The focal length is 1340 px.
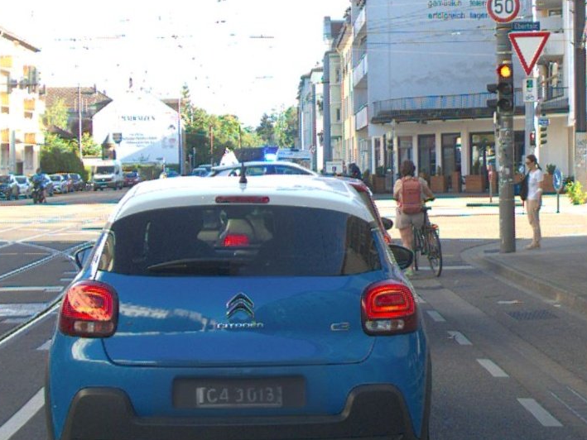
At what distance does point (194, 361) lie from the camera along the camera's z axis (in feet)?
18.2

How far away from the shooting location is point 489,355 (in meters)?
11.4

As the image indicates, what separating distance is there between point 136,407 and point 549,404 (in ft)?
13.6

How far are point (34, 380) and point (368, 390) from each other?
16.4 feet

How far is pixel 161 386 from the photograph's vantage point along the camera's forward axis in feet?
18.2

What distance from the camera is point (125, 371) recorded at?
5570 mm

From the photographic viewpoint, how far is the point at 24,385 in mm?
9827

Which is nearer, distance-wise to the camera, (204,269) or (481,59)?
(204,269)

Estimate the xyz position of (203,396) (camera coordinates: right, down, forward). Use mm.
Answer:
(-367, 688, 5537)

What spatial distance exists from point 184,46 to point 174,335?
1536 inches

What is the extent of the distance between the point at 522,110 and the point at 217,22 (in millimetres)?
28088

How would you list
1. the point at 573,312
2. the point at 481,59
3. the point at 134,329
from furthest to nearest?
the point at 481,59
the point at 573,312
the point at 134,329

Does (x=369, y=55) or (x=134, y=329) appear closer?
(x=134, y=329)

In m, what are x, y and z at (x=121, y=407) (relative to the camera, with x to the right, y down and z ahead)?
(-0.70, 0.73, 5.54)

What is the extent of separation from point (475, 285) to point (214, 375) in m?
12.9

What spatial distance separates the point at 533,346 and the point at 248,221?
21.4 feet

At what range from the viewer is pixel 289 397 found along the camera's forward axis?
18.2ft

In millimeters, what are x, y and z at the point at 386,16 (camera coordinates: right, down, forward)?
(5141, -10791, 73665)

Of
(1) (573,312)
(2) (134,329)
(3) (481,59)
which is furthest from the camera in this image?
(3) (481,59)

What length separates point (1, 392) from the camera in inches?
375

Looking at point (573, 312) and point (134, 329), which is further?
point (573, 312)

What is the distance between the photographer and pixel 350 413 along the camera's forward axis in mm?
5568

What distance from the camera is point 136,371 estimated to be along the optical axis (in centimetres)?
558
